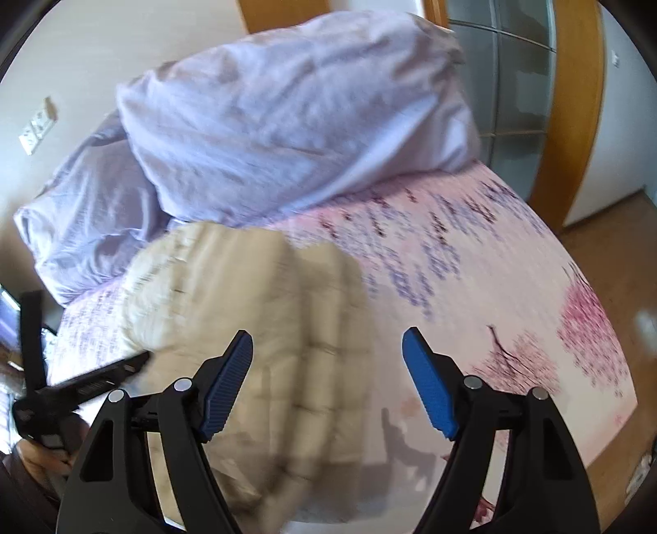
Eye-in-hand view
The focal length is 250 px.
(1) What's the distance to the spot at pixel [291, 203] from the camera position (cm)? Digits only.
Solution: 41.1
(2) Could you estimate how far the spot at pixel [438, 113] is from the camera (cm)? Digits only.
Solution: 33.3
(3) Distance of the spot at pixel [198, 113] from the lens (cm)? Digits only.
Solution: 28.2
